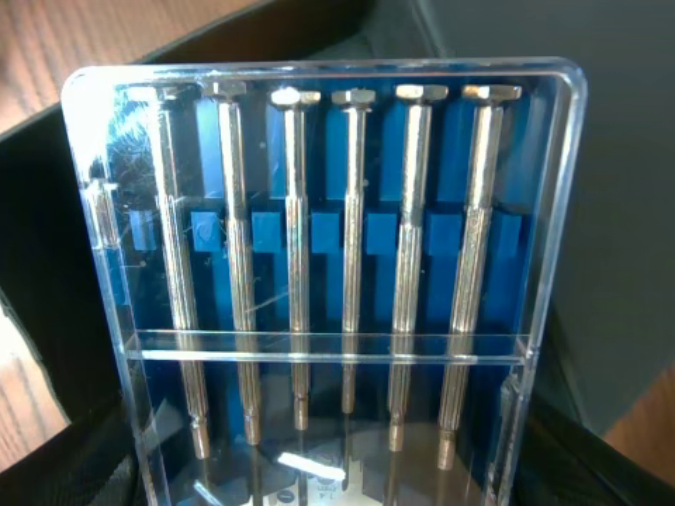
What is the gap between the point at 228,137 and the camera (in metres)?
0.07

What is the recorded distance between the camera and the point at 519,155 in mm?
68

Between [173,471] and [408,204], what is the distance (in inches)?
2.55

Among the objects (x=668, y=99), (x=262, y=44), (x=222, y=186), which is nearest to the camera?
(x=222, y=186)

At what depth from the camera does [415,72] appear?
0.208ft

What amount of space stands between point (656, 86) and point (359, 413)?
0.851ft

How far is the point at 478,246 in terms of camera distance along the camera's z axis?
0.07 m

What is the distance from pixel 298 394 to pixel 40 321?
0.15m

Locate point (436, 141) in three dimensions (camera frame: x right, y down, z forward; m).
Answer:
(0.015, -0.017, 0.068)

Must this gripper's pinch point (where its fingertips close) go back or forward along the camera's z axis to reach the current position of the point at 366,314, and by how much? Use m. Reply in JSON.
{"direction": "back", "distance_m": 0.019}

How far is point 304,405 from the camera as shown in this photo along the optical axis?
8.1 centimetres

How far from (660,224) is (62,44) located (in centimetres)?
32.8

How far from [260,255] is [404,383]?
0.107 feet

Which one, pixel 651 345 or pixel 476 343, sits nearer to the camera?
pixel 476 343

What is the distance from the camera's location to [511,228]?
71 millimetres

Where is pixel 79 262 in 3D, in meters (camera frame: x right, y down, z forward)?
(-0.134, 0.005, 0.229)

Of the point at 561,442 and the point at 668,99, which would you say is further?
the point at 668,99

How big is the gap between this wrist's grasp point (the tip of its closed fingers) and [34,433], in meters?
0.24

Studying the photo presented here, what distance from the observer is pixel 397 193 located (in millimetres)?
70

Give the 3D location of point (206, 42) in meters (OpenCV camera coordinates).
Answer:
(-0.046, -0.073, 0.156)

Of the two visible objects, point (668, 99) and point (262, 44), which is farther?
point (668, 99)

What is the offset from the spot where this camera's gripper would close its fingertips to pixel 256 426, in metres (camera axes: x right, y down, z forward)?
(-0.010, -0.003, -0.012)

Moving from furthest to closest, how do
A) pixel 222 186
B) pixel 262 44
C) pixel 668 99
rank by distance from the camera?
pixel 668 99, pixel 262 44, pixel 222 186

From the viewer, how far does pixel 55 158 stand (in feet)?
0.63

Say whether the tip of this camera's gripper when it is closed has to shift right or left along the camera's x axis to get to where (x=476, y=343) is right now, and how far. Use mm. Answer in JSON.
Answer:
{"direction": "right", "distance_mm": 27}

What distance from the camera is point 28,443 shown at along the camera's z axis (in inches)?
9.86

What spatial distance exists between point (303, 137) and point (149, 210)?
0.088 ft
